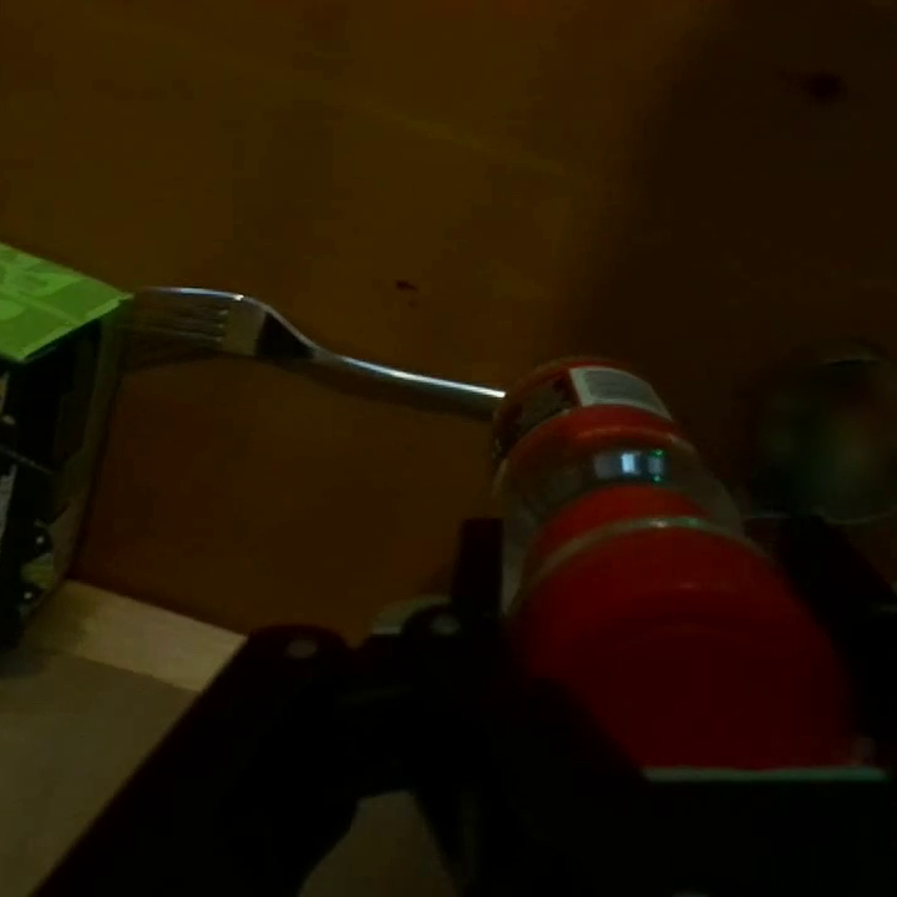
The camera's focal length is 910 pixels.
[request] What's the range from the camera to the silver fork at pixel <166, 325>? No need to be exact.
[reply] It's about 35 centimetres away.
